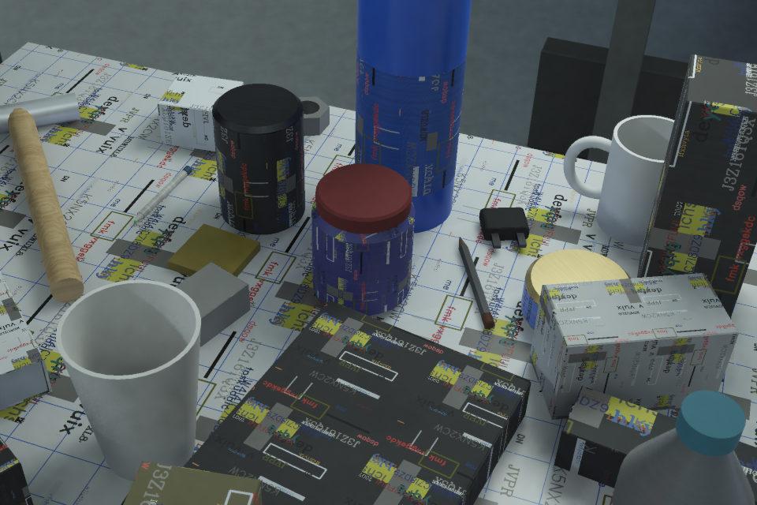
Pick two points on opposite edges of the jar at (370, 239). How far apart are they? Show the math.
Physical size: about 7.6 cm
Edge pixels: (312, 239), (412, 239)
Size in the image = 412 - 312 = 100 px
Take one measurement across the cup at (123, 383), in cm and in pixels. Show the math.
Physical size: about 7.8 cm
Edge pixels: (81, 402), (199, 352)
Size in the image = sqrt((199 - 81)^2 + (402 - 352)^2) = 128 px
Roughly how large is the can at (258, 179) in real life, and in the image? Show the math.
Physical size: about 12.6 cm
Edge pixels: (257, 83), (260, 234)
Size in the image = sqrt((260 - 257)^2 + (234 - 83)^2) = 151 px
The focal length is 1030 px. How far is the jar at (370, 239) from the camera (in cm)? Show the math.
Depth = focal length * physical size / size in the image = 1030 * 7.6 / 100 = 78.3 cm
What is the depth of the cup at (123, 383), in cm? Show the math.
Depth = focal length * physical size / size in the image = 1030 * 7.8 / 128 = 62.8 cm
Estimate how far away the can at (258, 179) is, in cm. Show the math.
Depth = focal length * physical size / size in the image = 1030 * 12.6 / 151 = 85.9 cm
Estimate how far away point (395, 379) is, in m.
0.712
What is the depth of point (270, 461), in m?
0.655
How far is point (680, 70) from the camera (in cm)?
236.1
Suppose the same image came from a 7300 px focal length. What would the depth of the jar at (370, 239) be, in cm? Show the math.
Depth = focal length * physical size / size in the image = 7300 * 7.6 / 100 = 554.8 cm
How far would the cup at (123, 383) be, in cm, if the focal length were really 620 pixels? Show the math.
Depth = focal length * physical size / size in the image = 620 * 7.8 / 128 = 37.8 cm
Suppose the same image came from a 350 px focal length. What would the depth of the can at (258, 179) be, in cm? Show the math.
Depth = focal length * physical size / size in the image = 350 * 12.6 / 151 = 29.2 cm
